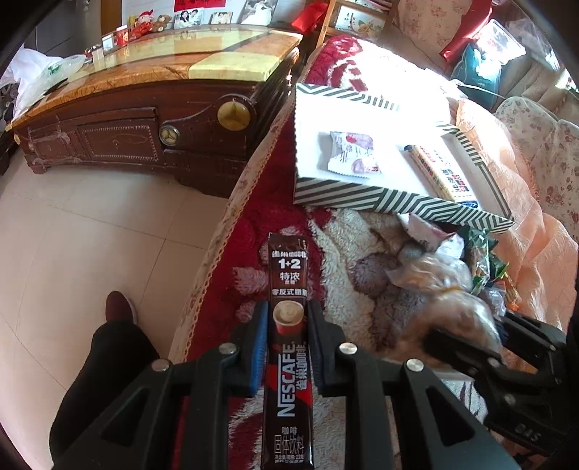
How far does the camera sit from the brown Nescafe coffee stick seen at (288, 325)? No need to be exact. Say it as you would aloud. four inches
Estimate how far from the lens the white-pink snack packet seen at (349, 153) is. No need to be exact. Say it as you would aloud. nine inches
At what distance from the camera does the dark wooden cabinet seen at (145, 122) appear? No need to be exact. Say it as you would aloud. seventeen inches
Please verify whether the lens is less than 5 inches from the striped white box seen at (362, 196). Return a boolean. false
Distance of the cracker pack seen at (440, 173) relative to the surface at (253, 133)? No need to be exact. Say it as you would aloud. seventeen inches
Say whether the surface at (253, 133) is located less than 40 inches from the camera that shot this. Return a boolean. true
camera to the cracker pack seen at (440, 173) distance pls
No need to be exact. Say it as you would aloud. nine inches
